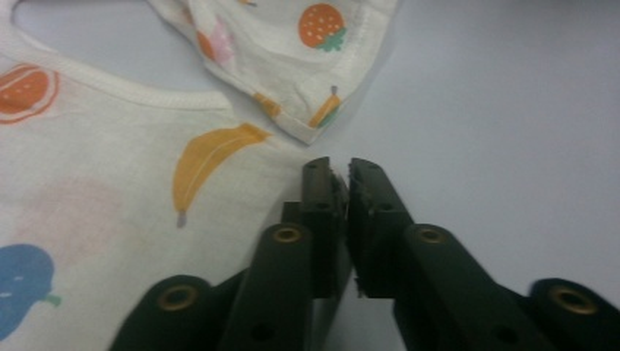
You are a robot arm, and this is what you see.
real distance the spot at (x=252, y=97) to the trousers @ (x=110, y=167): 5.8 centimeters
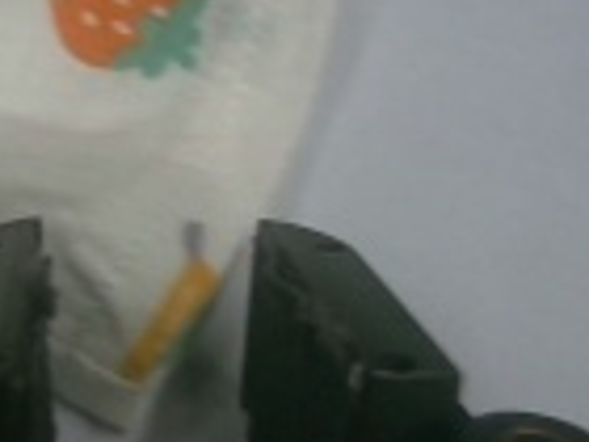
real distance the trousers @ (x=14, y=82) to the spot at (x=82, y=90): 1.0 centimeters
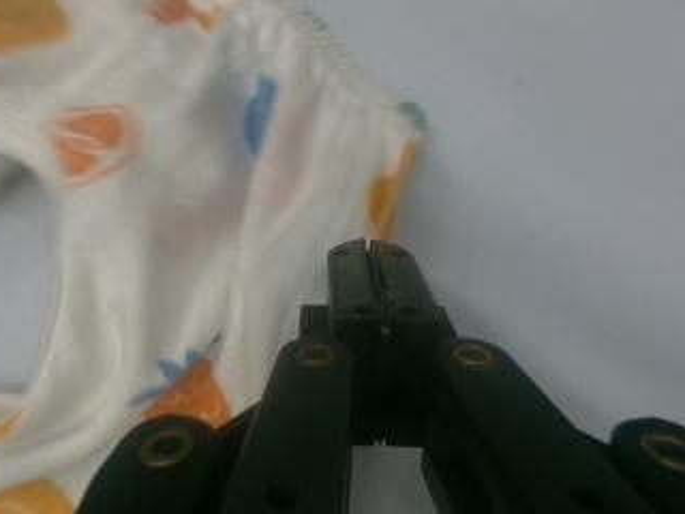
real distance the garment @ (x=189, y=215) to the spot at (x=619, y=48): 16.9 centimeters
